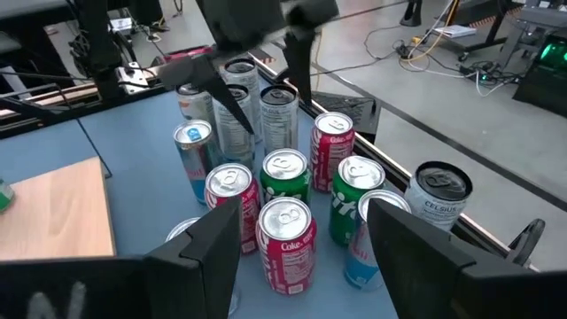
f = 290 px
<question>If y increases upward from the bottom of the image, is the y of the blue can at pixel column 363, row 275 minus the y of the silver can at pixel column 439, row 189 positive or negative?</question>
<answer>negative</answer>
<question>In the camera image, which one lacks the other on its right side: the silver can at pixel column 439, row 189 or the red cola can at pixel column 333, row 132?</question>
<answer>the silver can</answer>
